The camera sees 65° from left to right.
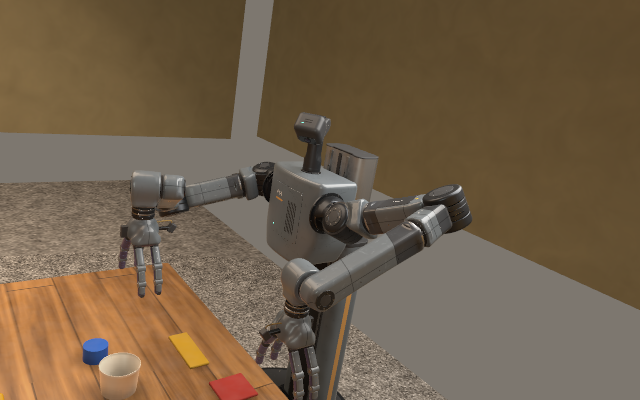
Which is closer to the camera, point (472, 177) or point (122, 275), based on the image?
point (122, 275)

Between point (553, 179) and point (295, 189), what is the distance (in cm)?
391.7

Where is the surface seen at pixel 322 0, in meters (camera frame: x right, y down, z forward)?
(0.037, -2.964, 7.406)

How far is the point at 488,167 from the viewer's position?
5.326 m

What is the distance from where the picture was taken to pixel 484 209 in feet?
17.683

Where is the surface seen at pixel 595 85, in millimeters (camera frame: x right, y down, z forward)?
(2448, -1018, 4430)

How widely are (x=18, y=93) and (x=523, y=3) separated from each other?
6.113 meters

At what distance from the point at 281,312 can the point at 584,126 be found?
4262 millimetres

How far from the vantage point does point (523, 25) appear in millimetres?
4937

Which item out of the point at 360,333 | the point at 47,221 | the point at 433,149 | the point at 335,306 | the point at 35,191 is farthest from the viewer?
the point at 433,149

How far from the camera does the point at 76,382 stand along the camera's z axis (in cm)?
127.2

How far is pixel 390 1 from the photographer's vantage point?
632.8 cm

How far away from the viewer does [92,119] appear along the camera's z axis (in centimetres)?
705.9

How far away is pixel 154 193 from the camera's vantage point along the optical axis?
1298 mm

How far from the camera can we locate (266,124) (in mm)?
8813

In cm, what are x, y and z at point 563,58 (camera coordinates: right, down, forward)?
(226.7, -131.8, 464.2)

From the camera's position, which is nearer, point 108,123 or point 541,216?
point 541,216

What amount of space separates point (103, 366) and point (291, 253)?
649 mm

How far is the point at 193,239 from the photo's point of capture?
13.611ft

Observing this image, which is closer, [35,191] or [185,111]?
[35,191]

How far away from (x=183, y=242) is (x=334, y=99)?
3.944m

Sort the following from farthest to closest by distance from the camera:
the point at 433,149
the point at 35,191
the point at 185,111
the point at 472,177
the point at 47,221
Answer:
the point at 185,111 > the point at 433,149 > the point at 472,177 > the point at 35,191 > the point at 47,221

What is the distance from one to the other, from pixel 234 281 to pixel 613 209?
331.7cm
